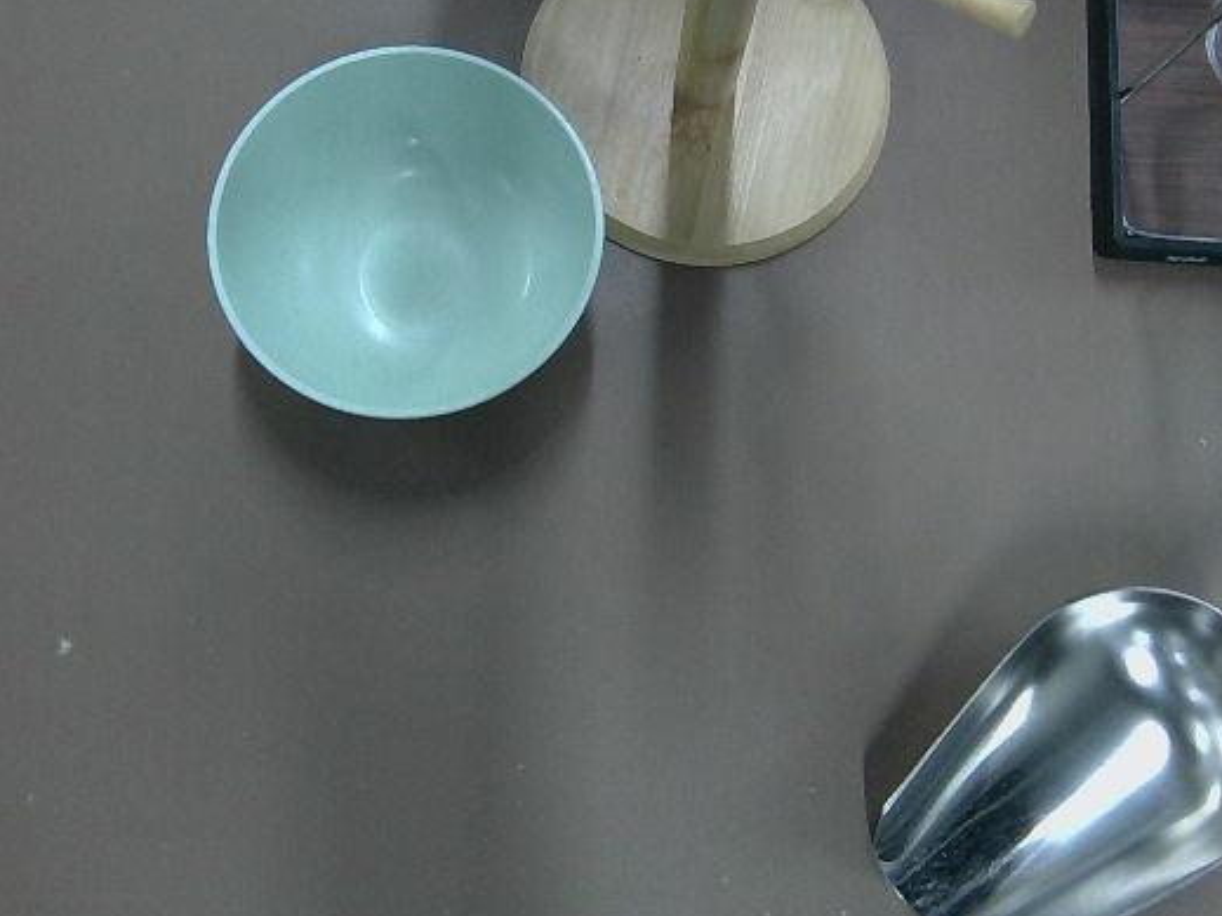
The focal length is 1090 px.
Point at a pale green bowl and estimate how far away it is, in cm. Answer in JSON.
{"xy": [406, 213], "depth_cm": 42.2}
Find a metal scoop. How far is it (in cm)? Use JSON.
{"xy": [1117, 761], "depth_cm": 38.5}
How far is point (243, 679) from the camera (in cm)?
39.5
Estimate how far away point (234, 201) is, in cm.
37.7
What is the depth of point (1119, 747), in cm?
38.6
